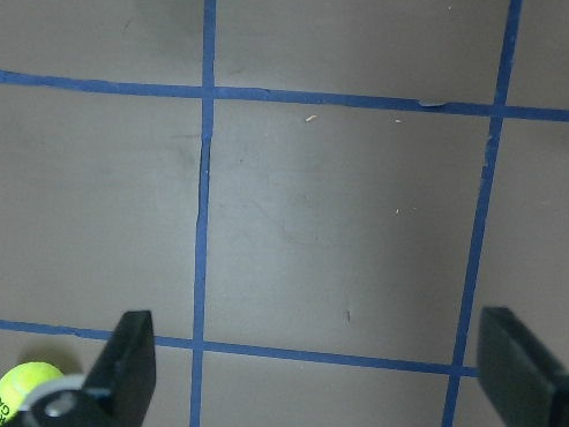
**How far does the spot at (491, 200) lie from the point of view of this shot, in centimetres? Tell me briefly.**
45.5 centimeters from the camera.

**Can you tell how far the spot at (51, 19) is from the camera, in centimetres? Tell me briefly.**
Maybe 43.4 centimeters.

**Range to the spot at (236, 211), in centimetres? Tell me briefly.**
Close to 47.1 centimeters.

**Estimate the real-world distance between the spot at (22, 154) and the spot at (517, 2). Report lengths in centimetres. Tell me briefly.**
About 42.8 centimeters.

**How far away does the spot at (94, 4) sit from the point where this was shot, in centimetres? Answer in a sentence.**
I'd estimate 42.9 centimeters.

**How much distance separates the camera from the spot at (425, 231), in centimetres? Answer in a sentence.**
It's roughly 46.6 centimeters from the lens.

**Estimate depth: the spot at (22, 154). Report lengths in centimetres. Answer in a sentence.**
It's about 46.8 centimeters away.

